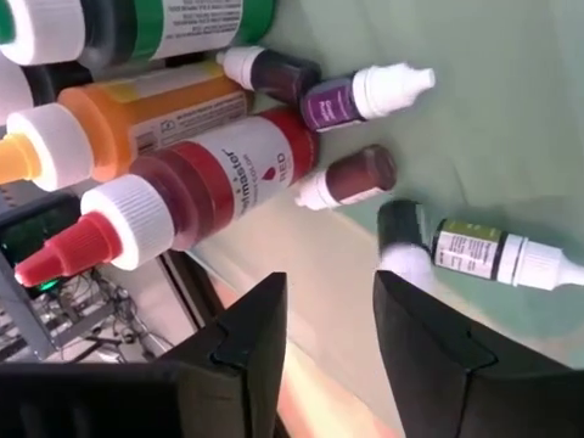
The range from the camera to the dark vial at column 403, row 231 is 0.149 m.
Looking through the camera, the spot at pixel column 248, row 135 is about 0.147 m away.
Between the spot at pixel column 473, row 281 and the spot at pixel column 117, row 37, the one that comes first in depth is the spot at pixel column 117, row 37.
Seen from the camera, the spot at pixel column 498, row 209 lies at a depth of 0.142 m.
